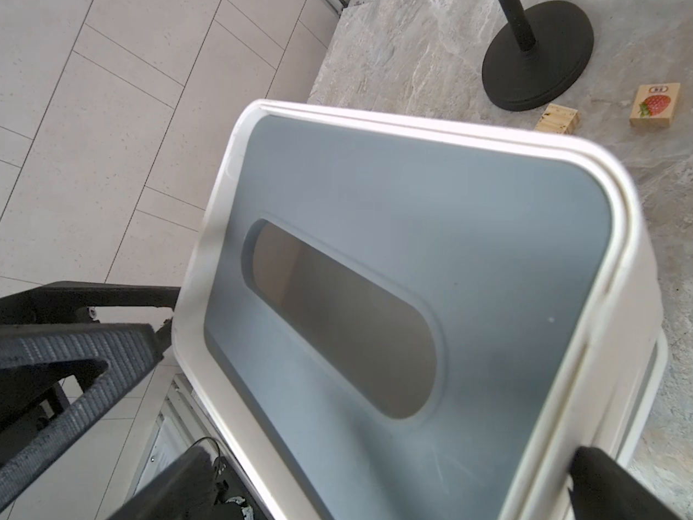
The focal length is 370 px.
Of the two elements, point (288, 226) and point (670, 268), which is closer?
point (288, 226)

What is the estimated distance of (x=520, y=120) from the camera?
14.93 inches

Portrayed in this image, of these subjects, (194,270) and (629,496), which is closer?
(629,496)

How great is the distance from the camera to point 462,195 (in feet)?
0.353

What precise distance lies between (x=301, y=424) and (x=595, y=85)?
15.23 inches

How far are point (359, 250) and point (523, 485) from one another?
0.280 ft

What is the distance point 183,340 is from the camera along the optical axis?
0.705 ft

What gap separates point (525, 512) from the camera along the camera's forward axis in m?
0.080

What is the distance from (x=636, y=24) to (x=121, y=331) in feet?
1.527

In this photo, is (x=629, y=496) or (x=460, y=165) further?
(x=460, y=165)

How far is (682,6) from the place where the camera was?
293 millimetres

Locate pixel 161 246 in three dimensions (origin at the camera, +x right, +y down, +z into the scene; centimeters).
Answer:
(-30.8, -2.3, 67.3)

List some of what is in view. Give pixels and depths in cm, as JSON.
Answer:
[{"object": "box", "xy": [422, 130], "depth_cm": 12.0}]

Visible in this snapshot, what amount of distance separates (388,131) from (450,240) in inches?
1.83

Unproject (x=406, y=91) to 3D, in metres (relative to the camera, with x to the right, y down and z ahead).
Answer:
(0.087, -0.224, 0.513)

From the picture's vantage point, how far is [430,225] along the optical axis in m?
0.115

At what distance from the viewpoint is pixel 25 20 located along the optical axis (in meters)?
0.507

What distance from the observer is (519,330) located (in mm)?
92
